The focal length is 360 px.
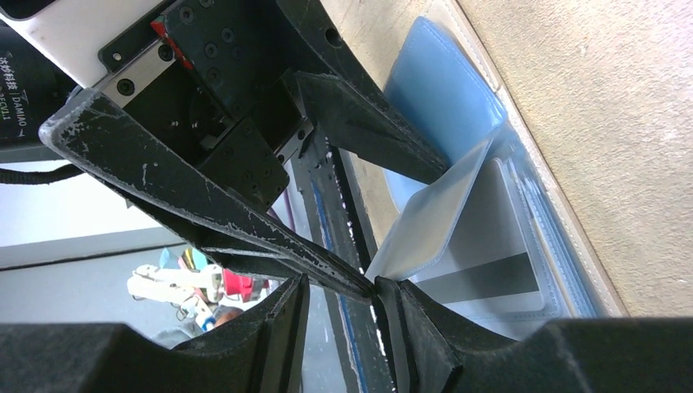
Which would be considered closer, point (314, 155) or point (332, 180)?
point (332, 180)

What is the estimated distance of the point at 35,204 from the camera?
240.9 centimetres

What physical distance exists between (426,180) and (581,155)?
0.069 m

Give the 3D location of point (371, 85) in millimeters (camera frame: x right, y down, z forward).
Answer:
(8, -51, 156)

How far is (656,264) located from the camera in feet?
0.307

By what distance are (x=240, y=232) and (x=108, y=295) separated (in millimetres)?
2988

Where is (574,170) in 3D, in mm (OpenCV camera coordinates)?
(70, -10, 112)

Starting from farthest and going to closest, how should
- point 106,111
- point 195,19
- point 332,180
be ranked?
1. point 332,180
2. point 195,19
3. point 106,111

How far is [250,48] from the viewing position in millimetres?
154

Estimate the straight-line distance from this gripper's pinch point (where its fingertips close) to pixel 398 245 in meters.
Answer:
0.023

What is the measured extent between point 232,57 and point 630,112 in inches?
5.60

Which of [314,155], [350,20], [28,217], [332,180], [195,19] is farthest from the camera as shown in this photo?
[28,217]

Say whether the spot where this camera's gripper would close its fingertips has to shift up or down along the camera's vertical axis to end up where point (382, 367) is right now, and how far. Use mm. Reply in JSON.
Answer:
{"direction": "down", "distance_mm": 102}

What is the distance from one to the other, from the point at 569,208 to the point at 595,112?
3.1 centimetres

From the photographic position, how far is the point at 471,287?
0.533 ft

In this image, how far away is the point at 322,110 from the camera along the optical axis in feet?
0.584

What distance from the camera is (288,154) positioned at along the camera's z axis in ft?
0.648

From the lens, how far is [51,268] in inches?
96.65

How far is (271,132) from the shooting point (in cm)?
18.2

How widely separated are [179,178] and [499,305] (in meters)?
0.135

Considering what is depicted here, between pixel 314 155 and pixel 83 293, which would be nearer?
pixel 314 155

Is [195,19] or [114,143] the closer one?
[114,143]

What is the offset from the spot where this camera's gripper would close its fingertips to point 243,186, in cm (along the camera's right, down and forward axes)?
(-5.2, -3.4, 2.7)

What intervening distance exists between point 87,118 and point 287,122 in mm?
97

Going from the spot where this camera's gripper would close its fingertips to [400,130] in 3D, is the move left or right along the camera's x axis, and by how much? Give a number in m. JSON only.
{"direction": "right", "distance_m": 0.023}

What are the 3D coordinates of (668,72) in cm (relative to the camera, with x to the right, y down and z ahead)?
(7.8, -3.2, 8.6)

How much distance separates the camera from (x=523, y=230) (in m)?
0.131
